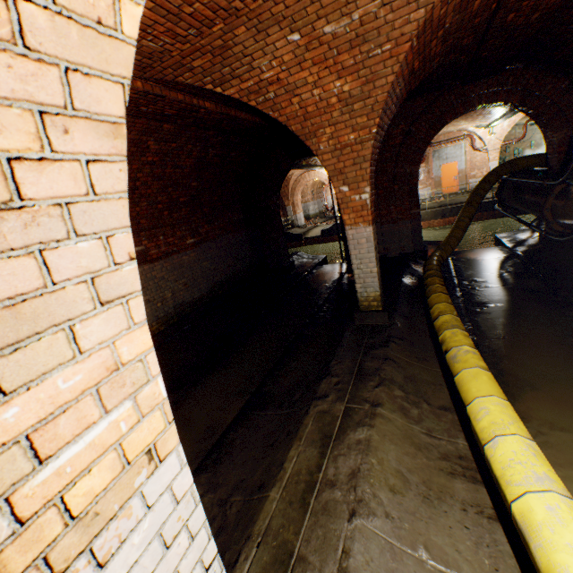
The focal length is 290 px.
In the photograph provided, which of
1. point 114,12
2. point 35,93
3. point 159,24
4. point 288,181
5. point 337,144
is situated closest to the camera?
point 35,93

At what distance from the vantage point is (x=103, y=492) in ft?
2.52

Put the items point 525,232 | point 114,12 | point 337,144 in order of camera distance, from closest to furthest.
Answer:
point 114,12 < point 337,144 < point 525,232

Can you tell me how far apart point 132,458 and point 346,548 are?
2130 millimetres

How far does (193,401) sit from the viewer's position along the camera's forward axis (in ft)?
16.8

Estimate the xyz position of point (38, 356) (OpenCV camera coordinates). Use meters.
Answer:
(-0.55, 0.16, 0.64)

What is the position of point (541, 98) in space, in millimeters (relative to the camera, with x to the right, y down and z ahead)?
(6147, -4548, 6914)

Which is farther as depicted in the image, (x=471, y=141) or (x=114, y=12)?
(x=471, y=141)

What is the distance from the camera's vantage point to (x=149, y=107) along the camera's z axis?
430 centimetres

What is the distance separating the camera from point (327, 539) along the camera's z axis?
221 centimetres

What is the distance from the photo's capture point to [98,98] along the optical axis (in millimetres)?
698

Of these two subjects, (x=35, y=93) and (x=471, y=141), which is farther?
(x=471, y=141)

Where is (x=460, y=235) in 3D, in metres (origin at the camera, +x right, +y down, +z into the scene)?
(5.28, -1.56, 8.69)

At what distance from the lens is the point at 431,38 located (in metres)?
3.66

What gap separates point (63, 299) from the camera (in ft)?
2.22

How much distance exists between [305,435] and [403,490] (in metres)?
1.06

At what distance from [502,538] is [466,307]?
14.7 ft

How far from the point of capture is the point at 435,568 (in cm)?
212

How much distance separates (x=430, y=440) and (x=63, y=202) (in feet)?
12.2

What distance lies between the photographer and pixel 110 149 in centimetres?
75

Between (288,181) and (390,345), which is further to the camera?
(288,181)

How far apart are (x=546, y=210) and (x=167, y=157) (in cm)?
810

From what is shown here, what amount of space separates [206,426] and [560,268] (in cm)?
835
